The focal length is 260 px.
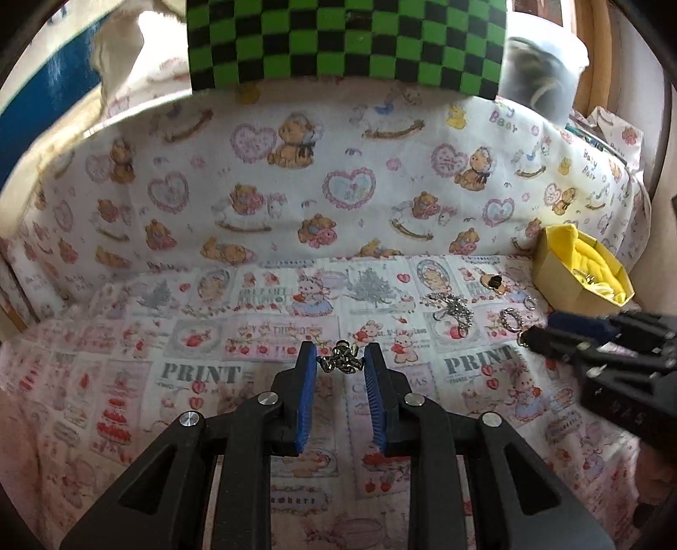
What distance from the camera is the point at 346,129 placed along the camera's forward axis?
0.140 metres

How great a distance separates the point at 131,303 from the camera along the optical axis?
0.169m

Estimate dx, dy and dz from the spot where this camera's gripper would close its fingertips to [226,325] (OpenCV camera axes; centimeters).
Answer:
(-7.2, -0.6, 2.8)

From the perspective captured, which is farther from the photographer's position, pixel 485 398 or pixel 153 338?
pixel 153 338

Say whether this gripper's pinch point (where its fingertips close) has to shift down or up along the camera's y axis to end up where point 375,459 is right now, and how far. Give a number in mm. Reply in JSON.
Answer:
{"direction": "down", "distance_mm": 53}

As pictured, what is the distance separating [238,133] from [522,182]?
0.726 ft

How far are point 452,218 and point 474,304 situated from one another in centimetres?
7.2

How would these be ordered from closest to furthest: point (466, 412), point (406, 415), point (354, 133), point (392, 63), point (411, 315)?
point (406, 415)
point (392, 63)
point (466, 412)
point (354, 133)
point (411, 315)

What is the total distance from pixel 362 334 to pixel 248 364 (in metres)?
0.072

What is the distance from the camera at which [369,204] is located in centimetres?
18.1

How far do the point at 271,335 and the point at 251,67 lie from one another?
0.153 meters

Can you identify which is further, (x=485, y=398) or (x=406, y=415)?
(x=485, y=398)

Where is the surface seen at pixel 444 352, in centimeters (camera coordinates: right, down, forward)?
(6.8, 4.4, 15.1)

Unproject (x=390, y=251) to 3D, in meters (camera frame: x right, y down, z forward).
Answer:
(0.045, -0.026, 0.215)

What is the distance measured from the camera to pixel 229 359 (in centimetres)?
14.0

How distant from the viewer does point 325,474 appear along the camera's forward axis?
0.100 m

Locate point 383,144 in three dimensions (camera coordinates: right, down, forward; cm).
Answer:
(3.0, -8.8, 14.9)

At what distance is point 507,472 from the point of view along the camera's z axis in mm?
41

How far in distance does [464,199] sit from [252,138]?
16.0 centimetres

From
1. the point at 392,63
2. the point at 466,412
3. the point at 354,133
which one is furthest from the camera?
the point at 354,133

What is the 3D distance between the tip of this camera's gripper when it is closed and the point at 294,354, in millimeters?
30

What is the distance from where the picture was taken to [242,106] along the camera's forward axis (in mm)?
120

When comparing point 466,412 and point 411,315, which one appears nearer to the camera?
point 466,412

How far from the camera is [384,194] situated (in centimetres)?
17.7

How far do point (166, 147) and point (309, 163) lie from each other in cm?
9.9

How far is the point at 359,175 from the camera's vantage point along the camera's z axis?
16.4cm

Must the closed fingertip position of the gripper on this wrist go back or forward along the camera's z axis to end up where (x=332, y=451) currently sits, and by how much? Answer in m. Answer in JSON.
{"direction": "back", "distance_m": 0.022}
